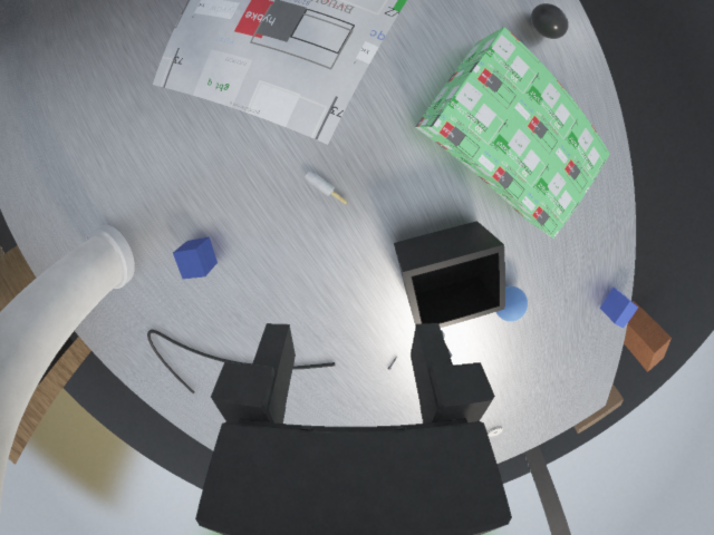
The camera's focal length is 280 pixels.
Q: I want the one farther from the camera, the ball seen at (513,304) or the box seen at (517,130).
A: ball
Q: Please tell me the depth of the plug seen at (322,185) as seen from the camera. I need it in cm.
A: 24.5
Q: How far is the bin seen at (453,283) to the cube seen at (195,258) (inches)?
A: 11.1
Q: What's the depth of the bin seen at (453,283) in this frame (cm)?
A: 30.4
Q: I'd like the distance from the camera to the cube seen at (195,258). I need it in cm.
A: 25.3
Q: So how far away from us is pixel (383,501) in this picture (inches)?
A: 2.5
